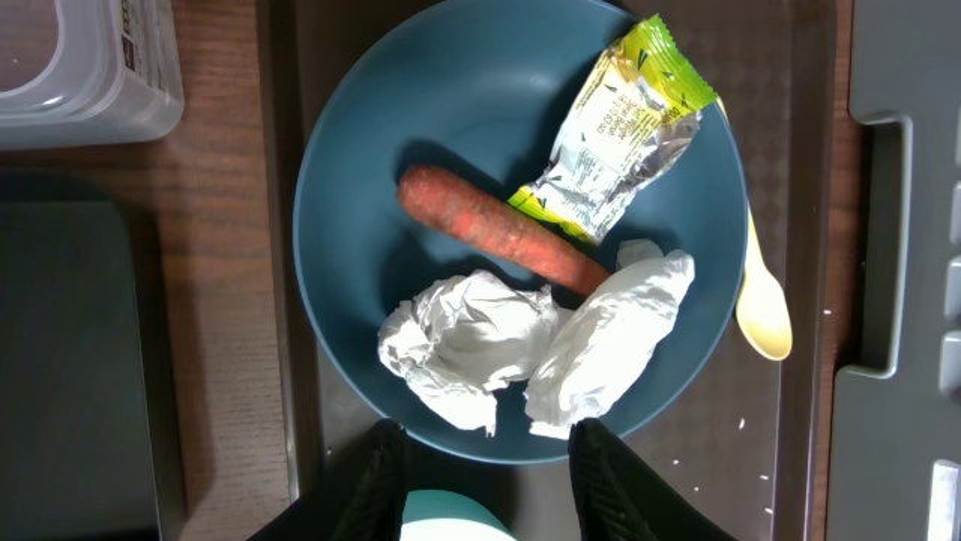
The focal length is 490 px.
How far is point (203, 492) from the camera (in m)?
0.236
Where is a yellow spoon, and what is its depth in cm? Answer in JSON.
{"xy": [762, 305], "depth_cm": 28.2}
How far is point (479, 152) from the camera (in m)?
0.243
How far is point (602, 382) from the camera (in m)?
0.214
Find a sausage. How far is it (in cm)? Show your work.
Location: (442, 200)
Edges: (491, 253), (514, 209)
Span in pixels = √((514 - 491)² + (253 - 209)²) = 50 px
True span ≈ 2.3 cm
Distance from the camera = focal length × true span / span in pixels = 490 × 2.3 / 50 = 22.5 cm
